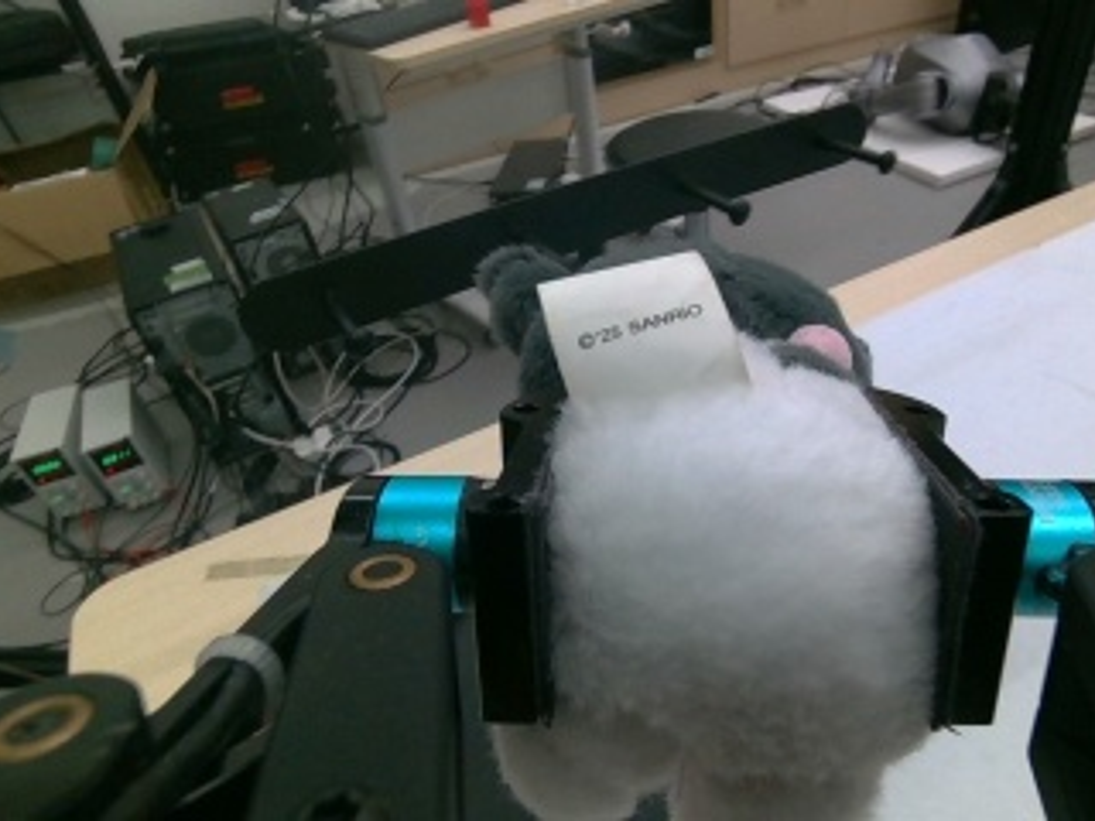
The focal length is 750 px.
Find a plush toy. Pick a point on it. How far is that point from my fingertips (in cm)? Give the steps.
Where the fingertips would meet: at (706, 458), depth ~ 11.4 cm
Plush toy: at (740, 535), depth ~ 7.3 cm
Ahead = object depth - fingertip depth = 7.3 - 11.4 = -4.1 cm
Right of the fingertips ~ 0.0 cm
Down from the fingertips ~ 0.5 cm
Distance = sqrt(ahead**2 + right**2 + down**2) = sqrt((-4.1)**2 + 0.0**2 + 0.5**2) = 4.1 cm
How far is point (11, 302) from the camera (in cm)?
200.2
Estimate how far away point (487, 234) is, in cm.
25.0
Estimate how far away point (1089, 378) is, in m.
0.459
